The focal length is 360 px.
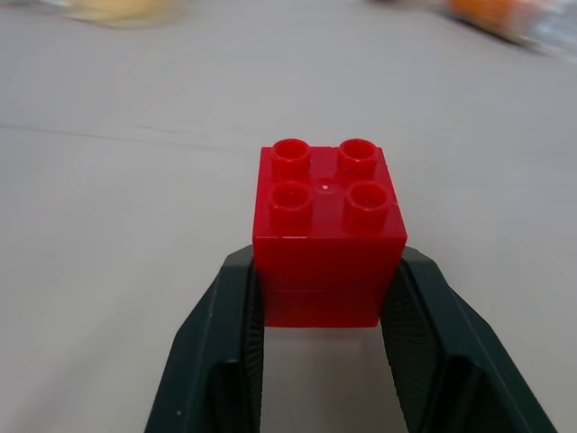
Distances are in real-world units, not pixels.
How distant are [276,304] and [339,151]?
39 mm

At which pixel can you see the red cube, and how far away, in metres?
(325, 237), 0.070 metres

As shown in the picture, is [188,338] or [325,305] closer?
[188,338]

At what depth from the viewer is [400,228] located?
7.1 cm

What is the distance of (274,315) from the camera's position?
88 mm

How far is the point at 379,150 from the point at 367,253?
29mm

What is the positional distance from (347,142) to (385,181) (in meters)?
0.013

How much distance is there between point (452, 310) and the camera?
0.064 metres

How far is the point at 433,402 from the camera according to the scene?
6.3 cm

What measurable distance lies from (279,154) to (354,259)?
2.9 cm

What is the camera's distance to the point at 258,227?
0.072m

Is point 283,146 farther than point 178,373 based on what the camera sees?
Yes

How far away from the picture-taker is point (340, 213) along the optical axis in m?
0.074

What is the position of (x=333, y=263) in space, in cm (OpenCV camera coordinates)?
(1.0, 1.0, 7.5)

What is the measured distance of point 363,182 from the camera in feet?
0.242

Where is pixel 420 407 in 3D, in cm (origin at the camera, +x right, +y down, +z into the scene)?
(2.4, 3.5, 6.5)

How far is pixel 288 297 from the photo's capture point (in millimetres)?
83
